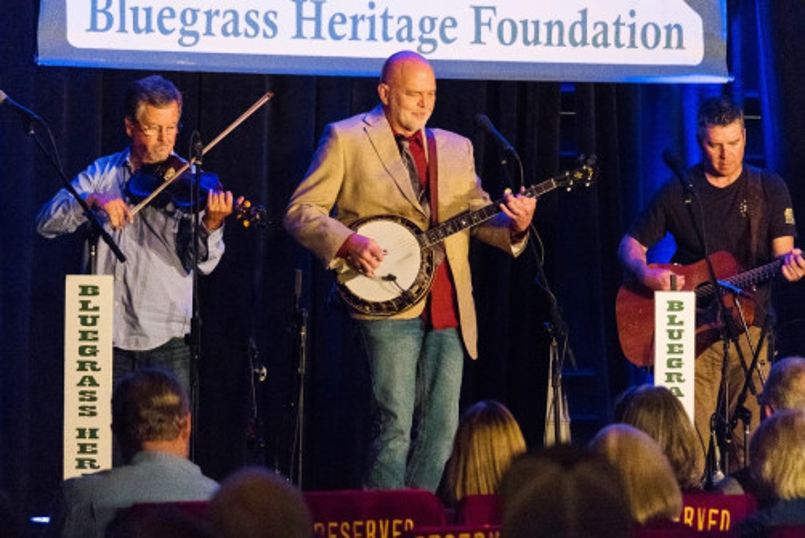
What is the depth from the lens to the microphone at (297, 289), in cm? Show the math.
Edge pixels: (299, 268), (297, 310)
True span parallel to the image plane ≈ 17.7 cm
Apparent span = √((299 − 297)² + (310 − 268)²) = 42 px
Focal length ≈ 2200 px
Depth = focal length × true span ÷ apparent span = 2200 × 17.7 ÷ 42 = 927.1 cm
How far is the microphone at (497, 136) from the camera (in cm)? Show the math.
Edge pixels: (477, 114), (514, 157)
True span parallel to the image plane ≈ 23.4 cm
Apparent span = √((514 − 477)² + (157 − 114)²) = 57 px
Depth = focal length × true span ÷ apparent span = 2200 × 23.4 ÷ 57 = 903.2 cm
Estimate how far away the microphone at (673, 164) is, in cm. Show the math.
Edge pixels: (665, 149), (683, 179)
True span parallel to the image plane ≈ 15.1 cm
Apparent span = √((683 − 665)² + (179 − 149)²) = 35 px
Depth = focal length × true span ÷ apparent span = 2200 × 15.1 ÷ 35 = 949.1 cm
